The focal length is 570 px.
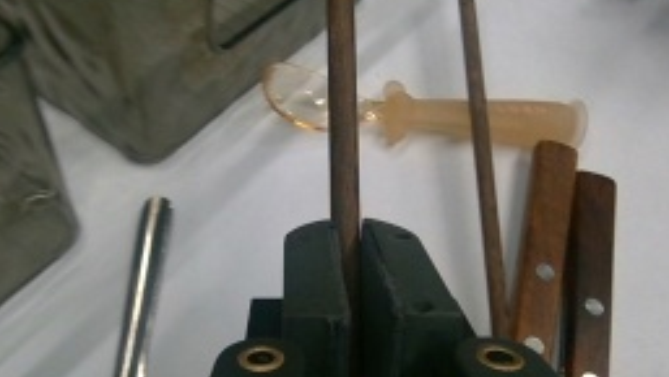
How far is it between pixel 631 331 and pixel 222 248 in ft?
0.462

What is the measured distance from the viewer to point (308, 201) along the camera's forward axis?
8.10 inches

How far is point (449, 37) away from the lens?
0.917 ft

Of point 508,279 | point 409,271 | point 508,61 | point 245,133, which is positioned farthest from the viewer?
point 508,61

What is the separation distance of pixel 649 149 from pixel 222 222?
18.5 centimetres

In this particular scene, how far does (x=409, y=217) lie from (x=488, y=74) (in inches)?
3.73

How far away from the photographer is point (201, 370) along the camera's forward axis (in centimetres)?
16.1

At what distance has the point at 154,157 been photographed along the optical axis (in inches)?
7.93

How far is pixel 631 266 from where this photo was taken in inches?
8.34

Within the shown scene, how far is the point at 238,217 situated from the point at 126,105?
5.2cm

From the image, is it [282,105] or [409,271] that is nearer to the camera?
[409,271]

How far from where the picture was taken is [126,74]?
17.1 centimetres

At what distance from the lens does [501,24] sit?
29.2 cm

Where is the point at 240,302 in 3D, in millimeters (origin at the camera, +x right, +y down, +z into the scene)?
(-30, 36, 176)

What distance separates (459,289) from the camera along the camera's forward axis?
19.3 cm

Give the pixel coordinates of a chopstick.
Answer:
(342, 76)

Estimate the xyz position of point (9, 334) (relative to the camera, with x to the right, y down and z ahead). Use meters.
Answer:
(-0.096, 0.043, 0.157)

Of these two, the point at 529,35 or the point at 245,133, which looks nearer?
the point at 245,133
